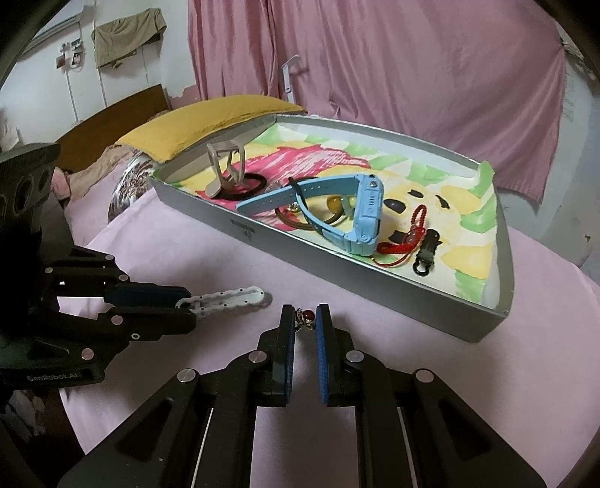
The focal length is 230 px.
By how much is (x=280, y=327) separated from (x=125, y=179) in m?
0.732

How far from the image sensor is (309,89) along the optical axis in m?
1.135

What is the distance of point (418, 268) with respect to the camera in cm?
15.3

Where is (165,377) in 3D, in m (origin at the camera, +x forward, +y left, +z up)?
(0.111, 0.085, -0.078)

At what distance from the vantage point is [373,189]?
141 millimetres

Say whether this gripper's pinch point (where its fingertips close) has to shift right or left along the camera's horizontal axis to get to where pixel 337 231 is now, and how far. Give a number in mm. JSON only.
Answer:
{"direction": "right", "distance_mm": 22}

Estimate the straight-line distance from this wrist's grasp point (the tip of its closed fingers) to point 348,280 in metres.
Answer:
0.035

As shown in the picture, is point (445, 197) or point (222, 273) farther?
point (445, 197)

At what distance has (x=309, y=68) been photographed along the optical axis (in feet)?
3.433

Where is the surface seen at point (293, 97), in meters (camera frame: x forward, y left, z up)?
(1.150, 0.052, 0.925)

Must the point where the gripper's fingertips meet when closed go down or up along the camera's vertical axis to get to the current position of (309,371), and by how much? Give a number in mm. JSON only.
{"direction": "down", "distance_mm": 29}

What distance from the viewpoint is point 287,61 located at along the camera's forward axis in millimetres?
1040

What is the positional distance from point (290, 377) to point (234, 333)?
0.229 ft

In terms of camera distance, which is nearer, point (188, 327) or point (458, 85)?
point (188, 327)

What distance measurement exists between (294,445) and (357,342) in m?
0.070

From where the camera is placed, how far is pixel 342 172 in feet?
0.824

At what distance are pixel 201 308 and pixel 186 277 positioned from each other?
44mm

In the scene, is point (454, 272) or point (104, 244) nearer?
point (454, 272)

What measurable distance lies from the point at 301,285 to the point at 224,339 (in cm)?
6.2

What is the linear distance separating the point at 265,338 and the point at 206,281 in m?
0.087

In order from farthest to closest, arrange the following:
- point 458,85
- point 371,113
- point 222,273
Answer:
point 371,113, point 458,85, point 222,273

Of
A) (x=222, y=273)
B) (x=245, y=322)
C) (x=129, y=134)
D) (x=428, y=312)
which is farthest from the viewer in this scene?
(x=129, y=134)

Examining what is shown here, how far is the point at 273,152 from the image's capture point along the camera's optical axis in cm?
30.1

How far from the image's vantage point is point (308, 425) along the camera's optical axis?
0.312ft

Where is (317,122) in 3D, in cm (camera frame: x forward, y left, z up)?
(33.0, -2.6, 21.2)

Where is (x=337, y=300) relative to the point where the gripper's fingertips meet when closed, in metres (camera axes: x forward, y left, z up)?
(0.016, -0.022, 0.006)

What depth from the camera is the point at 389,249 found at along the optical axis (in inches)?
6.37
